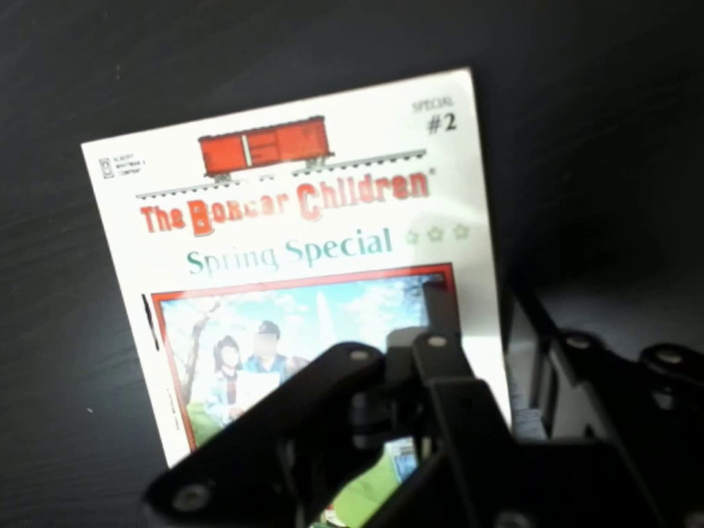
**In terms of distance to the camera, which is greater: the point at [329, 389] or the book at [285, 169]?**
The book at [285, 169].

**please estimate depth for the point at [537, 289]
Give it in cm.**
17.1 centimeters.

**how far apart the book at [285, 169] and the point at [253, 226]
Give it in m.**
0.024 meters.

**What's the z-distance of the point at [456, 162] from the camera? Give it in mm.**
166 millimeters.

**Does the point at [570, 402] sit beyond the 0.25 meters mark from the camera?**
No.

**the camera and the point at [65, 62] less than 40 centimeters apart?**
Yes.

